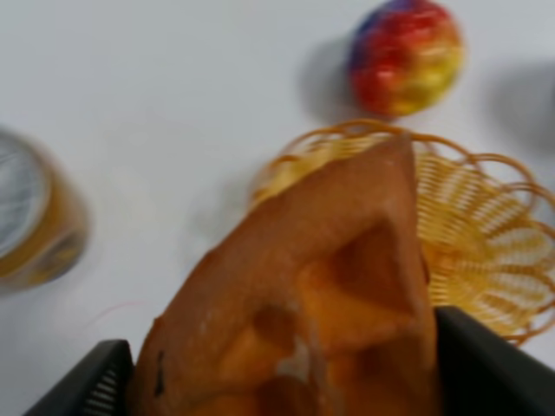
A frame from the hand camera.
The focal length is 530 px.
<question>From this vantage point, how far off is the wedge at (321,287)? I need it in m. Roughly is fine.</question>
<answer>The distance between the lens and the wedge at (321,287) is 0.09 m.</answer>
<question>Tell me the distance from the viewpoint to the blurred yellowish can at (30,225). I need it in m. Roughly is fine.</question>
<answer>The range from the camera to the blurred yellowish can at (30,225) is 0.22 m.</answer>
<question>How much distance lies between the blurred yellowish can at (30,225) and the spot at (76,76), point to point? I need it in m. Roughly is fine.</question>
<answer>The actual distance between the blurred yellowish can at (30,225) and the spot at (76,76) is close to 0.13 m.</answer>
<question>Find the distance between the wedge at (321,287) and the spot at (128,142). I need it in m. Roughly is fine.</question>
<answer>A straight line from the wedge at (321,287) to the spot at (128,142) would be 0.24 m long.</answer>
